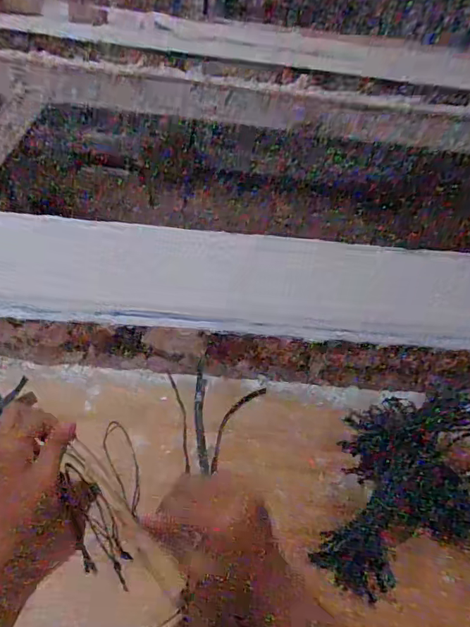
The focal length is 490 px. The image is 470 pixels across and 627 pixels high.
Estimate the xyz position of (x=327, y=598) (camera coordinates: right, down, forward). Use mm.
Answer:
(79, 238, 382)

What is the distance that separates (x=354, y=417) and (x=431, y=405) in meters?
0.08

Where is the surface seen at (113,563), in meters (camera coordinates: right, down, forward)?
(-0.101, 0.209, 0.368)

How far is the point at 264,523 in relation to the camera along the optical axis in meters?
0.42

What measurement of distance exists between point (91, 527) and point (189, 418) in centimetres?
15.8

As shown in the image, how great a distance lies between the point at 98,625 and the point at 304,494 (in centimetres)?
22.3

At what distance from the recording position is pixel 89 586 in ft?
1.15

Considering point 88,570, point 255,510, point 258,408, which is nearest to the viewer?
point 88,570

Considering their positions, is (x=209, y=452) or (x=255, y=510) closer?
(x=255, y=510)

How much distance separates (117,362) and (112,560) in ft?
0.75

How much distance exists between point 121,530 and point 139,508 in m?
0.03

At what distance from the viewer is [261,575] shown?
38.6 cm

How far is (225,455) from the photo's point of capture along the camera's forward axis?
47.7 centimetres

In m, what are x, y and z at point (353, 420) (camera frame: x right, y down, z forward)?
(0.126, 0.117, 0.531)

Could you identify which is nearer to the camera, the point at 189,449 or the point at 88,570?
the point at 88,570

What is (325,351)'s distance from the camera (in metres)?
0.58

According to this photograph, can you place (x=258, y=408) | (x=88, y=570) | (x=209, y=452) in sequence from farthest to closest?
(x=258, y=408) > (x=209, y=452) > (x=88, y=570)

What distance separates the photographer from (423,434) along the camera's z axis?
0.50m

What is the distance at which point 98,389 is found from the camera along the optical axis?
1.689 ft

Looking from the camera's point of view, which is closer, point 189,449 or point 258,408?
point 189,449

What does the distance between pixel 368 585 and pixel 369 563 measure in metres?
0.02

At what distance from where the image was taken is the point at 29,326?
51.5cm

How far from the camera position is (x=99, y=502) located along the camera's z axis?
1.331 ft
